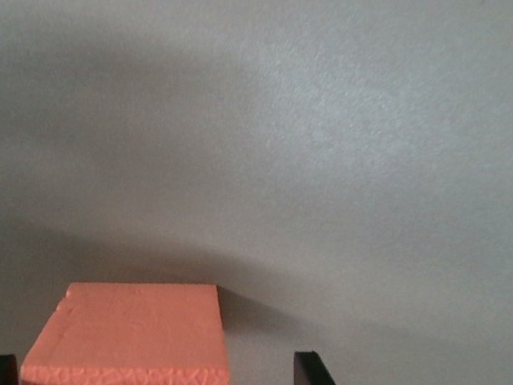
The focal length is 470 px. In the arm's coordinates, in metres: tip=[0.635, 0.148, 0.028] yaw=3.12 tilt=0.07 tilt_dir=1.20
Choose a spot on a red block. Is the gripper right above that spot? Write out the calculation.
Red block: pixel (131, 369)
Where the gripper would land: (157, 358)
Gap right in the image ≈ -0.004 m
Gap up in the image ≈ 0.016 m, ignoring height (the point only appears below the landing spot because of the viewpoint)
Image right, in the arm's axes = (cos(yaw), sin(yaw)) = (cos(3.12), sin(3.12)) = (-1.000, 0.022)
Image up, in the arm's axes = (-sin(yaw), cos(yaw)) = (-0.022, -1.000)
Move = gap right × image right + gap up × image up = -0.004 × (-1.000, 0.022) + 0.016 × (-0.022, -1.000) = (0.004, -0.016) m
Target = tip + move = (0.635, 0.148) + (0.004, -0.016) = (0.639, 0.132) m
Distance to move = √(0.004² + (-0.016)²) = 0.016 m
Lined up (within 0.02 m)? 0.016 < 0.02, so yes
